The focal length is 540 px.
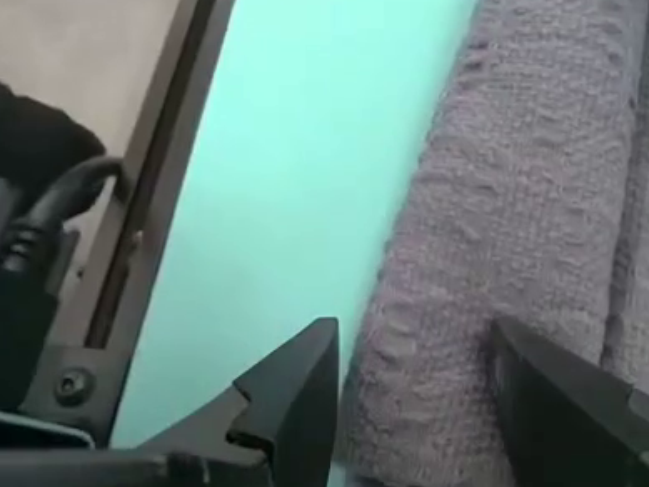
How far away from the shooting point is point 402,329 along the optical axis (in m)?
0.109

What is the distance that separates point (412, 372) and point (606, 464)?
0.048 metres

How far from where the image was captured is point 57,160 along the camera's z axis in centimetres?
58.3

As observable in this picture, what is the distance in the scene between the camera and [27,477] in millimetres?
35

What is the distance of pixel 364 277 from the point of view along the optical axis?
0.470 ft

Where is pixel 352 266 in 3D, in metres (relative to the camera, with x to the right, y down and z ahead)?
(0.008, 0.006, 0.146)

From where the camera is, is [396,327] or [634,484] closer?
[634,484]

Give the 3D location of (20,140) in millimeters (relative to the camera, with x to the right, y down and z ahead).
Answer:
(-304, -103, 558)

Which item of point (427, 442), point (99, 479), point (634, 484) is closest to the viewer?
point (99, 479)

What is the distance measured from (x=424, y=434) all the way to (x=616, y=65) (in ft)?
0.328

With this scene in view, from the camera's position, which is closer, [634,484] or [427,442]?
[634,484]

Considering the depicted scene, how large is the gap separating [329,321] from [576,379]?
0.045m

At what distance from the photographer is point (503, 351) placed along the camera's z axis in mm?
91

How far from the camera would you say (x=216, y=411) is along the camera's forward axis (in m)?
0.067

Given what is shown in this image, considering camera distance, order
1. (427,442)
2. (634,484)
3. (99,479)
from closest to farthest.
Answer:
(99,479)
(634,484)
(427,442)

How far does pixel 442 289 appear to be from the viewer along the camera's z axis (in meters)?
0.111

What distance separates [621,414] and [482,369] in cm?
4.1

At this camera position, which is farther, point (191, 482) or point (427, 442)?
point (427, 442)

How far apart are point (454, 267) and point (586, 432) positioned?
0.052m

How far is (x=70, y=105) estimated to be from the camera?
1.122 meters

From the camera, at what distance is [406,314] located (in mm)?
110

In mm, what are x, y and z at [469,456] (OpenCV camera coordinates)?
(27, 40, 97)

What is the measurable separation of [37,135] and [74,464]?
618mm
